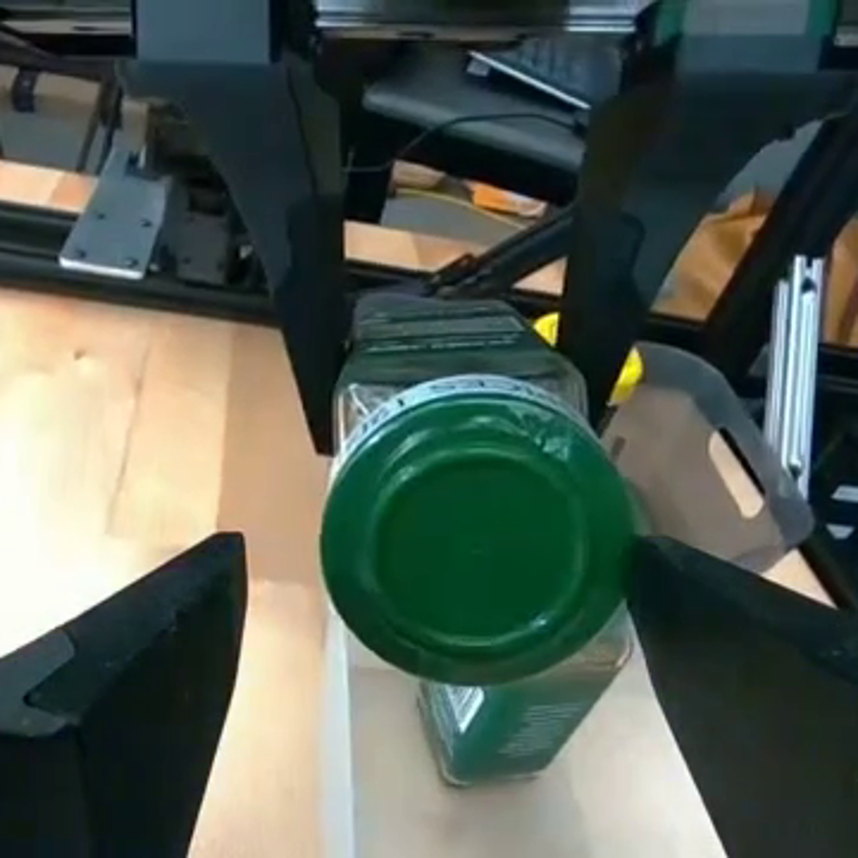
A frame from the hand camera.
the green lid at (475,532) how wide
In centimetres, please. approx. 4.3 cm
